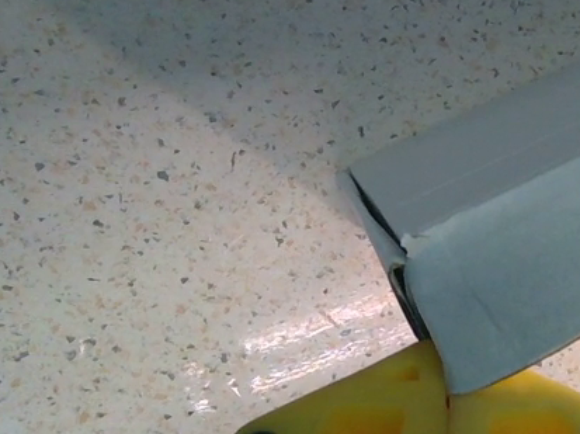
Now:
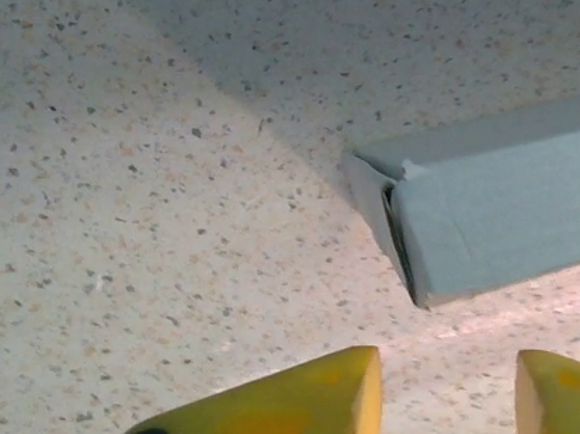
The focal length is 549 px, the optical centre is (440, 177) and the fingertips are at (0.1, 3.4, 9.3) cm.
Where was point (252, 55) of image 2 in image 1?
[212, 82]
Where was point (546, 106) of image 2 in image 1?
[545, 102]
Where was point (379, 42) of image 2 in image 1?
[353, 50]
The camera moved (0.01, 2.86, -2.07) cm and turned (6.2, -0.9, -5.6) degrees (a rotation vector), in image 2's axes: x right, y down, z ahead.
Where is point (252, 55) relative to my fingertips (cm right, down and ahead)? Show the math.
Same point in image 1: (212, 82)
Lens distortion: small
Corrected for the turn = (212, 82) rotated by (-6.2, 0.9, 5.6) degrees = (233, 122)
Disparity in y = 122 - 55 = 67 px
Pixels from centre = 122 - 177 = -55 px
Depth = (focal length * move down - pixels from centre * move ahead) / disparity = (549 * 2.86 - (-55) * (-2.07)) / 67 = (1570.14 - 113.85) / 67 = 1456.29 / 67 = 21.7 cm
Right of the camera = (x - centre x) * depth / focal length = (252 - 440) * 21.7 / 549 = -7.4 cm
Down from the camera = (y - centre y) * depth / focal length = (55 - 177) * 21.7 / 549 = -4.8 cm
Offset = (right, down, depth) - fingertips = (-7.4, -4.8, 21.7) - (0.1, 3.4, 9.3) = (-7.5, -8.2, 12.4) cm
Between the fingers? no
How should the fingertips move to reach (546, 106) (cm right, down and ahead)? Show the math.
Same point in image 1: (545, 102)
Lens distortion: small
Corrected for the turn = (545, 102) rotated by (-6.2, 0.9, 5.6) degrees = (557, 173)
Disparity in y = 173 - 106 = 67 px
Pixels from centre = 173 - 177 = -4 px
Depth = (focal length * move down - pixels from centre * move ahead) / disparity = (549 * 2.86 - (-4) * (-2.07)) / 67 = (1570.14 - 8.28) / 67 = 1561.86 / 67 = 23.3 cm
Right of the camera = (x - centre x) * depth / focal length = (546 - 440) * 23.3 / 549 = 4.5 cm
Down from the camera = (y - centre y) * depth / focal length = (106 - 177) * 23.3 / 549 = -3.0 cm
Offset = (right, down, depth) - fingertips = (4.5, -3.0, 23.3) - (0.1, 3.4, 9.3) = (4.4, -6.4, 14.0) cm
Between the fingers? no
